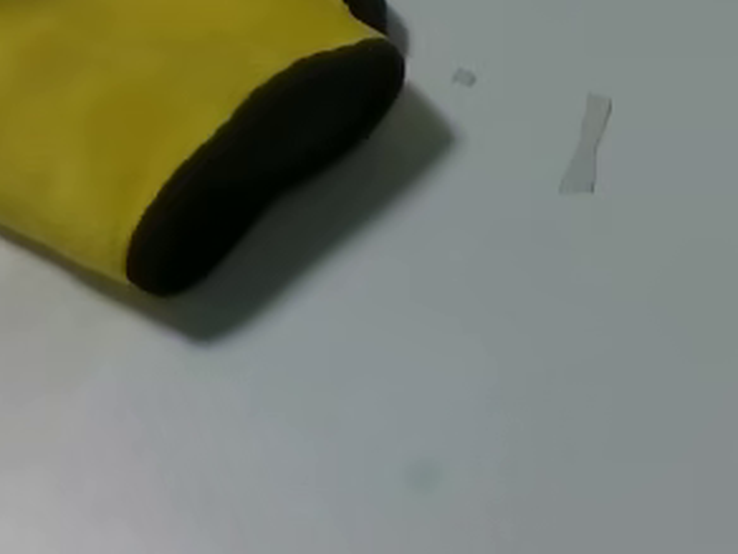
1. Depth to the spot at pixel (668, 274), please. Use a full sentence.
Looking through the camera, the spot at pixel (668, 274) is about 16.2 inches away.
2. Work out how far the spot at pixel (463, 466) is from the camera's viewpoint. Use a full sentence.
The camera sees the spot at pixel (463, 466) at a depth of 15.3 inches.
3. Does the spot at pixel (180, 474) sit beyond the 8.4 inches mark from the camera?
Yes.
4. In this picture, how far from the camera is the spot at pixel (671, 486)? Use a full sentence.
From where the picture was taken, the spot at pixel (671, 486) is about 14.8 inches away.
